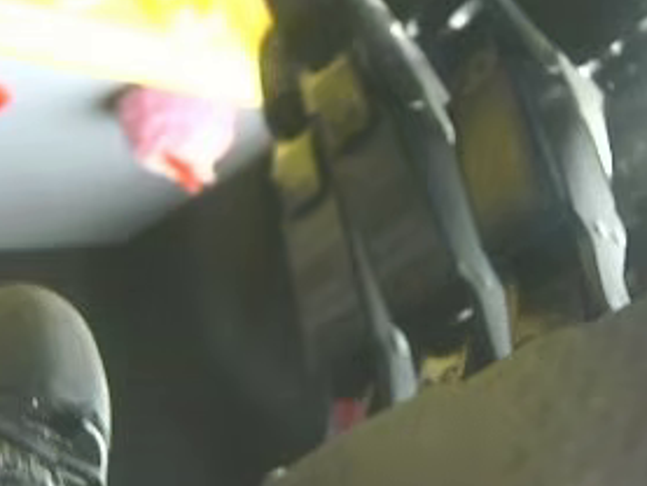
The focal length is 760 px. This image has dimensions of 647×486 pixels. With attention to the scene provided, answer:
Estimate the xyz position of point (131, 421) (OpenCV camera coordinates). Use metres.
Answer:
(-0.173, 0.163, 0.714)

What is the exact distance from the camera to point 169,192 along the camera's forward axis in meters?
0.650

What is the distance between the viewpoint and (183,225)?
71.4 centimetres

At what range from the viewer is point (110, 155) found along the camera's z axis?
53.5 centimetres

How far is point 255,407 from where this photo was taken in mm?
687

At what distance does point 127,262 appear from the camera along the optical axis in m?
0.777

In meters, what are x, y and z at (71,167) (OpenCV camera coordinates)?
(-0.172, -0.052, 0.539)

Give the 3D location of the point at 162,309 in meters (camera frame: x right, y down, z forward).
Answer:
(-0.155, 0.065, 0.758)

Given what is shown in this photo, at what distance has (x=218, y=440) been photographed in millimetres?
719

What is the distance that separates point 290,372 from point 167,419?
147 mm

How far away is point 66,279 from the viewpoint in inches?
28.98

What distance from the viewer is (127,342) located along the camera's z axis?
740 millimetres

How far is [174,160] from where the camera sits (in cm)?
43.8
